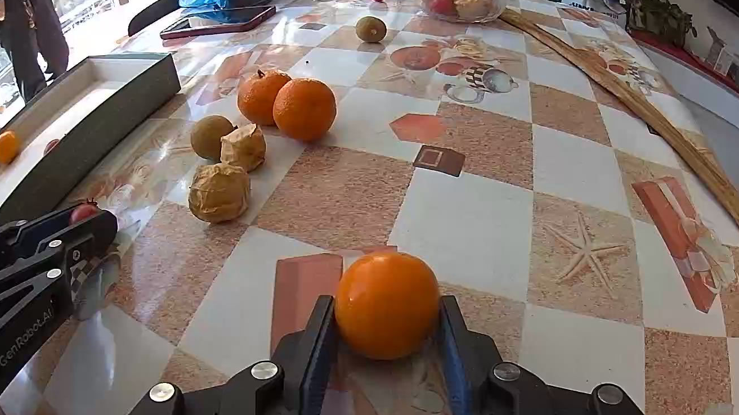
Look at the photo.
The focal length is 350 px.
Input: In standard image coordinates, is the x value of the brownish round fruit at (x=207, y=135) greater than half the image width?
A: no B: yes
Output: A
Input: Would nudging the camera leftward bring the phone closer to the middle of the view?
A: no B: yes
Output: B
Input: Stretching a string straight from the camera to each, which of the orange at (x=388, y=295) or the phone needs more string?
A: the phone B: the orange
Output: A
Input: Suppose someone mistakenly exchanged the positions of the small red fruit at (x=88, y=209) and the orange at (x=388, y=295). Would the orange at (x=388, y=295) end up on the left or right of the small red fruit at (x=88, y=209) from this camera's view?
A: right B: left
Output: B
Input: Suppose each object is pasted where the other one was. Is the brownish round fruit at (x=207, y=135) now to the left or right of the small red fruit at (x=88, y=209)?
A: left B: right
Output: A
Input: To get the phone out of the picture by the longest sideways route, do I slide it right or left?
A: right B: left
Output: A
